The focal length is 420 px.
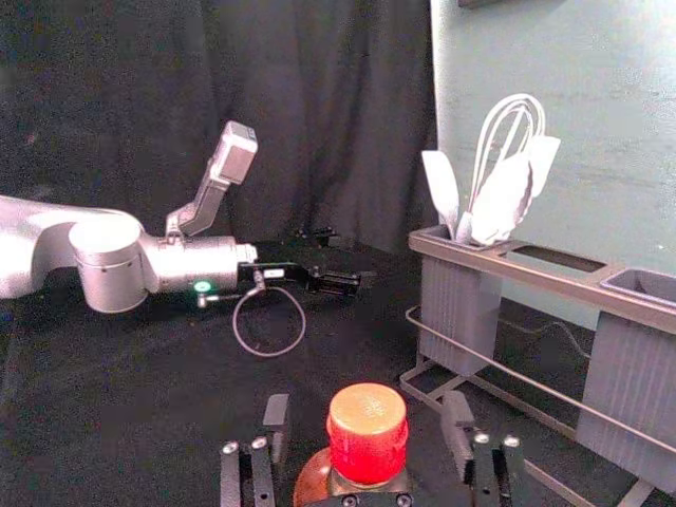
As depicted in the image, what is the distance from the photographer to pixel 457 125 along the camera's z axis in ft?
3.187

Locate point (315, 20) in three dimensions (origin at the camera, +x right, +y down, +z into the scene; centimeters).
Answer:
(-4.4, -47.4, 83.7)

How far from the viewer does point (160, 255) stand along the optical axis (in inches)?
16.07

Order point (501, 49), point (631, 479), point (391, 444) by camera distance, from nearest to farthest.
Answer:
point (391, 444) → point (631, 479) → point (501, 49)

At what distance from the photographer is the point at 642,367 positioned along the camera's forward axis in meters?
0.246

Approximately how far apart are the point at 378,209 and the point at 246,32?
18.87 inches

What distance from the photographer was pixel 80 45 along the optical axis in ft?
2.220

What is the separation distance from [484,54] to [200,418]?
874mm

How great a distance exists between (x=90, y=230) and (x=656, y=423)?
45.7cm

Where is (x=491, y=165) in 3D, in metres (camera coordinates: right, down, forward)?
(0.345, -0.199, 0.926)

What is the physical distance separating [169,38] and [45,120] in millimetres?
250

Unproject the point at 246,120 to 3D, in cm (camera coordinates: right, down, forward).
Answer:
(-18.2, -26.9, 83.6)

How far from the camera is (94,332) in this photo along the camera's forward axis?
0.545 m

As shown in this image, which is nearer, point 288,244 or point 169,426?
point 169,426

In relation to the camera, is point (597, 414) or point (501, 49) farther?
point (501, 49)

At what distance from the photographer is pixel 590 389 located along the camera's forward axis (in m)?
0.276

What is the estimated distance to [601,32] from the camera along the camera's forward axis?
0.696m

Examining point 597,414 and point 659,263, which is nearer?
point 597,414

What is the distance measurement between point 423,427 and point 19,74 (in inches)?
30.89

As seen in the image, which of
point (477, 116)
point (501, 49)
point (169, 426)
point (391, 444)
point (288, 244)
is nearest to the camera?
point (391, 444)

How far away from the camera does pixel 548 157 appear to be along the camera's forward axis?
1.045 feet

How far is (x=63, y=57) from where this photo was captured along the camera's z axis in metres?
0.672

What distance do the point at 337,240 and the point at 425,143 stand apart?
0.526 metres
